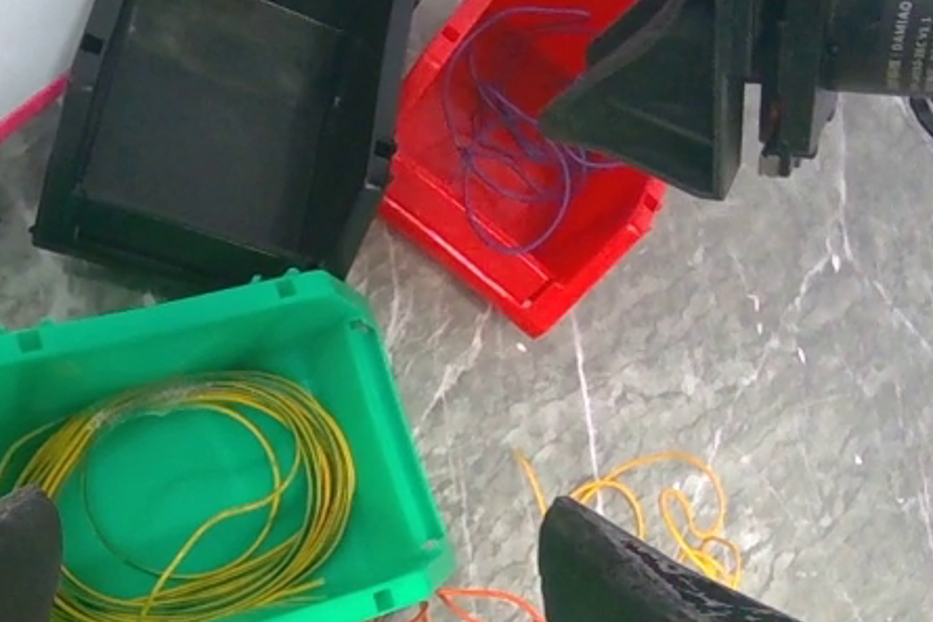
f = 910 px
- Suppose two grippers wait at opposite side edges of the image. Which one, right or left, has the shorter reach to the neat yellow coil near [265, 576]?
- left
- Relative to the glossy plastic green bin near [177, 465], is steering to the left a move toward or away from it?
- toward
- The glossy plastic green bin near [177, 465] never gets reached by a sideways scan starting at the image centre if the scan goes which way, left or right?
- right
